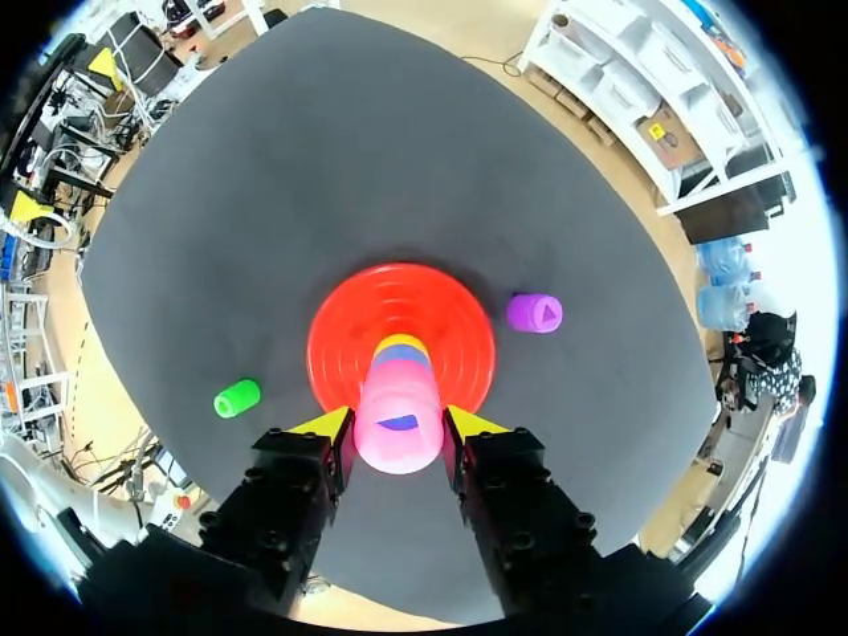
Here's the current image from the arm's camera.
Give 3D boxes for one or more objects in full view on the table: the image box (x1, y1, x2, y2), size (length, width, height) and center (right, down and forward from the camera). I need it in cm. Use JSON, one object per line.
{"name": "purple cup", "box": [506, 294, 563, 334], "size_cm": [3.2, 3.1, 5.4], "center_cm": [9.6, -0.3, 23.9]}

